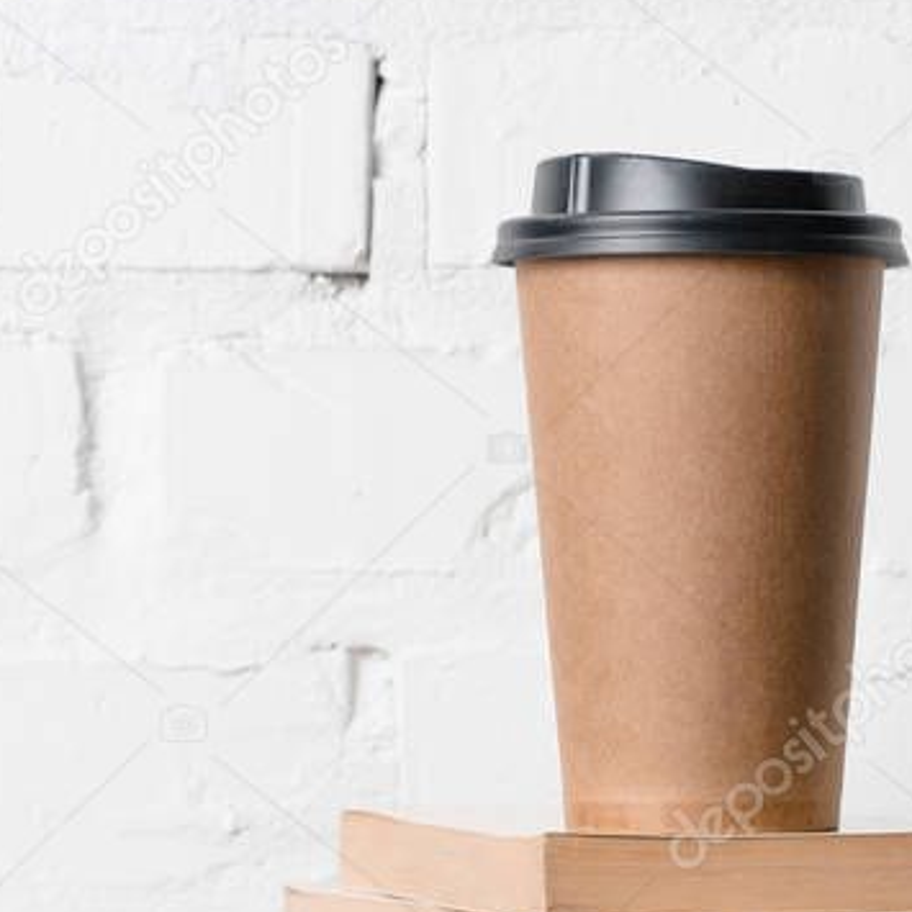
deeper object, the point at column 29, row 145 vs the top book at column 700, row 874 ... The point at column 29, row 145
measured depth of the disposable coffee cup at column 702, row 479 ... 101 centimeters
the point at column 14, row 802 camera depth ... 124 centimeters
depth at the point at column 743, row 42 ... 123 centimeters
the point at column 342, row 664 observed depth ... 124 centimeters
d(the point at column 29, row 145, the top book at column 700, row 874) ... 36 centimeters
